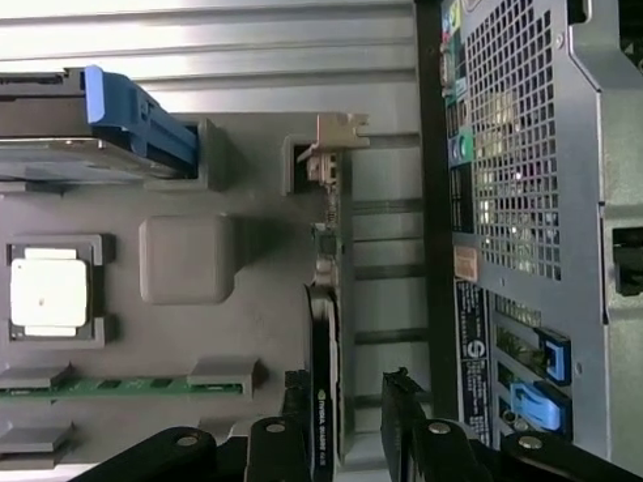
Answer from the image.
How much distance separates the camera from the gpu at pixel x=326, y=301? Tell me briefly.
9in or so.

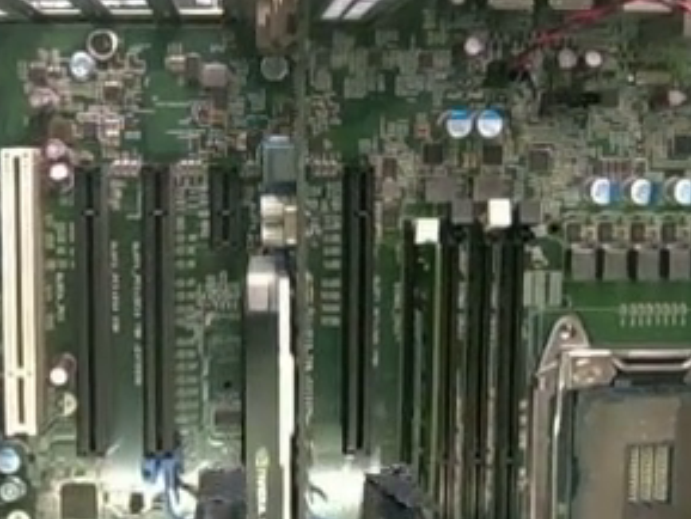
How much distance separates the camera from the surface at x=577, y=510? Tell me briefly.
12in or so.

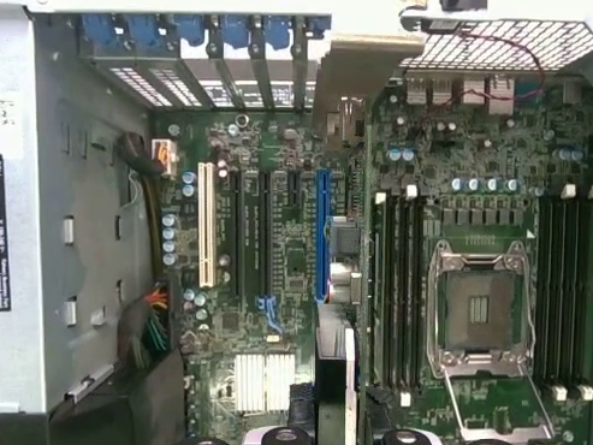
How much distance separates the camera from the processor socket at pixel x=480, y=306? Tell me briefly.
13in or so.

